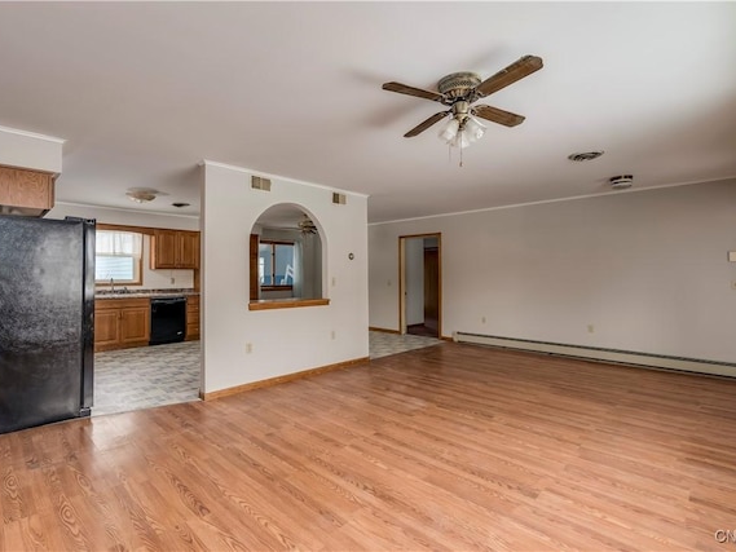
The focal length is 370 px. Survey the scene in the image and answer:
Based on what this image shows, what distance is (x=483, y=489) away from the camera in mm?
2233

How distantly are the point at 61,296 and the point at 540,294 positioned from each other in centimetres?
626

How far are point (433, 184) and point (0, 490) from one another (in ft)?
15.6

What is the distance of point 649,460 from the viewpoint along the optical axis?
8.47 ft

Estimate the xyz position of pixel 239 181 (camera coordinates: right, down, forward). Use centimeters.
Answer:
(-140, -103, 403)

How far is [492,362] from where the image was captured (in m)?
5.46

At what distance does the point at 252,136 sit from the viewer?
3.08m

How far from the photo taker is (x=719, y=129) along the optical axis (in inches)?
124

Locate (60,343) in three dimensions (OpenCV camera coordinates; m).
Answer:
(-2.62, 0.57, 3.07)

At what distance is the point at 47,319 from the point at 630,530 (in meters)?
4.22

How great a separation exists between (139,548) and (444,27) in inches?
111

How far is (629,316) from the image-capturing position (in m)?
5.39

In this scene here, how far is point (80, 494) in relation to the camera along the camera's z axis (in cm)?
208

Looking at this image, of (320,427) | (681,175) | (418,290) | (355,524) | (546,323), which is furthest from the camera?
(418,290)

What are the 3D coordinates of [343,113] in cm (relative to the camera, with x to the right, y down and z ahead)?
(-18, -116, 265)

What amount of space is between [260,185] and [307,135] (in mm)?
1339

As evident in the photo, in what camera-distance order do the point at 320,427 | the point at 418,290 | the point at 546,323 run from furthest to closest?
the point at 418,290 > the point at 546,323 > the point at 320,427

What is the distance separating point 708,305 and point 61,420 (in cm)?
716

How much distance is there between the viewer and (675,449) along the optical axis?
2.75m

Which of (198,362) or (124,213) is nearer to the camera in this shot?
(198,362)

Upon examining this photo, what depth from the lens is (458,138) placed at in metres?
2.39

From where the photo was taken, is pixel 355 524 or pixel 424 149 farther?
pixel 424 149

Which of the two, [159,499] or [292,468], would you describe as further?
[292,468]
